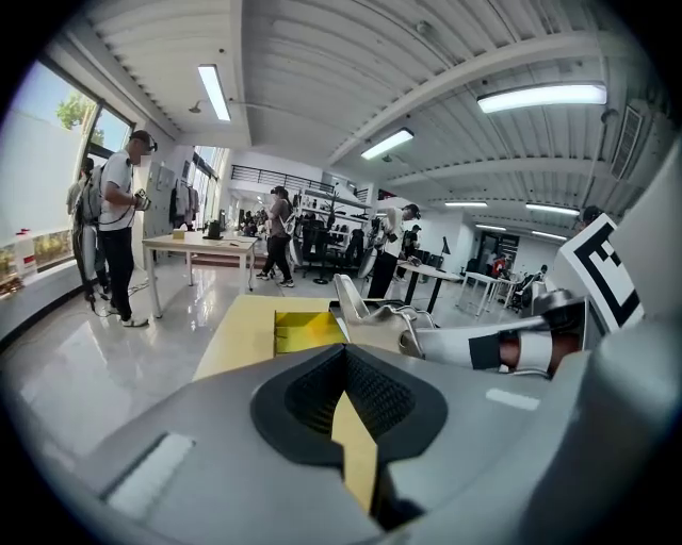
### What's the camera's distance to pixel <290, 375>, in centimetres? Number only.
15.2

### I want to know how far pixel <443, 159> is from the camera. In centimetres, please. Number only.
430.7

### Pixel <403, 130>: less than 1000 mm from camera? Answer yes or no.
no

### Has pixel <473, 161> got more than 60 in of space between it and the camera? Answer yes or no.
yes

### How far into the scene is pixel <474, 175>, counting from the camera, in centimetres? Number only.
447.3

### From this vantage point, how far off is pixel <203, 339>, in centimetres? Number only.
182.0

